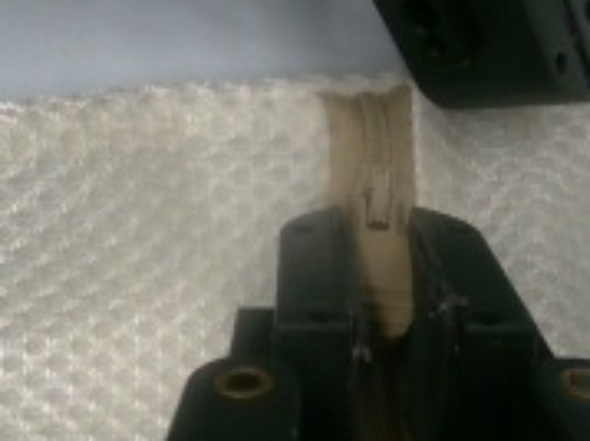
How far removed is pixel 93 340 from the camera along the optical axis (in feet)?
0.374

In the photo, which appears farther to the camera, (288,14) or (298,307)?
(288,14)

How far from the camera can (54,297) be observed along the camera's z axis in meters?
0.115

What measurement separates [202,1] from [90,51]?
0.022 metres

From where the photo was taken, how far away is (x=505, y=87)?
0.349ft

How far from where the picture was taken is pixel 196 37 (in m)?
0.130

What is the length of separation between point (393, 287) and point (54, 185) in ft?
0.194

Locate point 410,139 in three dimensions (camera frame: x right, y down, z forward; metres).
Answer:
(0.017, -0.012, 0.107)

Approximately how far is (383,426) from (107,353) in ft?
0.154

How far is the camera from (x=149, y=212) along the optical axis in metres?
0.118

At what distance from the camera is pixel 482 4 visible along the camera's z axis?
0.317 feet

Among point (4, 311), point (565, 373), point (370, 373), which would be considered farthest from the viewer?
point (4, 311)

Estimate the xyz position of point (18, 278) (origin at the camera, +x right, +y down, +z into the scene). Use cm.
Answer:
(-4.4, 0.9, 11.5)

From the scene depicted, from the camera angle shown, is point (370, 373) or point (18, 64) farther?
point (18, 64)

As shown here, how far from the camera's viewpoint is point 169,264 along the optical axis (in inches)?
4.61

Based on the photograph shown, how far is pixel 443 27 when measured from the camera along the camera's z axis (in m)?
0.100

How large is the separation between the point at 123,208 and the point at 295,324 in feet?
0.177

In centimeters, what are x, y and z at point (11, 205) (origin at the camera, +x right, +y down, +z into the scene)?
(-4.6, -0.2, 11.6)

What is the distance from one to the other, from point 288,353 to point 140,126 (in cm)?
6.3

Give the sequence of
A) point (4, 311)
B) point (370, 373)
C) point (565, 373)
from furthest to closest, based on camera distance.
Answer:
point (4, 311) → point (370, 373) → point (565, 373)

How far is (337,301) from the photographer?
3.05 inches

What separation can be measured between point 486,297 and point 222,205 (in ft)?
0.185

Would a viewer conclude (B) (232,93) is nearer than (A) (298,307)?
No
